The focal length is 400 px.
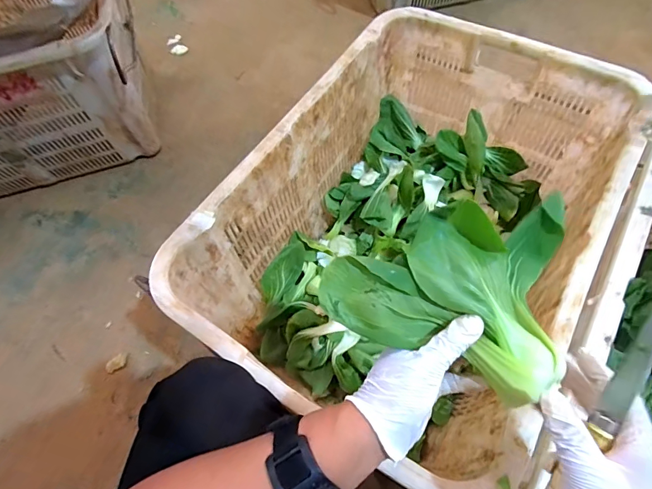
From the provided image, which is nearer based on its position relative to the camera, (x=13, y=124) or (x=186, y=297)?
(x=186, y=297)

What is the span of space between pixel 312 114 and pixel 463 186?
1.228 ft

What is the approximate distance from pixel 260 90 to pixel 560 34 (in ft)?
2.833

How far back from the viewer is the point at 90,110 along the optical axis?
86.3 cm

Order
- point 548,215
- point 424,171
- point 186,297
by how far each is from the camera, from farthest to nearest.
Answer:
point 424,171 → point 186,297 → point 548,215

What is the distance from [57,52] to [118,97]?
0.435ft

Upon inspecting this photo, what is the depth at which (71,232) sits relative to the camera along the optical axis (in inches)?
38.14

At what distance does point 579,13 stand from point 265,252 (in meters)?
1.183

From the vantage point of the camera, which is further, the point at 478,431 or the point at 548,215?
the point at 478,431

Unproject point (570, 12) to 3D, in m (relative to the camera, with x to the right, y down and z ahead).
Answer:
(0.722, -0.686, 1.184)

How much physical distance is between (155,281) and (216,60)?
3.116ft

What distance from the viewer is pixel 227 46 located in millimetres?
1220

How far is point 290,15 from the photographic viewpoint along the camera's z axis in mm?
1273

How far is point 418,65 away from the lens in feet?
2.562

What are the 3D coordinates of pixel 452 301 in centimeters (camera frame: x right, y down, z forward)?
(9.4, 4.3, 29.6)

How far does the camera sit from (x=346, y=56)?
66.6 centimetres

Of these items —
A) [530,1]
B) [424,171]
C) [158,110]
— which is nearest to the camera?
[424,171]

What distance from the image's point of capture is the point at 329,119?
690 mm

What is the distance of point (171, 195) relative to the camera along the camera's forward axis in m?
1.007

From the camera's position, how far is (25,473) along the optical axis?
70.3 cm

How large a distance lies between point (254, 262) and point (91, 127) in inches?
21.12

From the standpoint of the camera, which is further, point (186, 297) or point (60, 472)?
point (60, 472)

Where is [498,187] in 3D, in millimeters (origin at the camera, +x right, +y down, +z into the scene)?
(357, -118, 828)
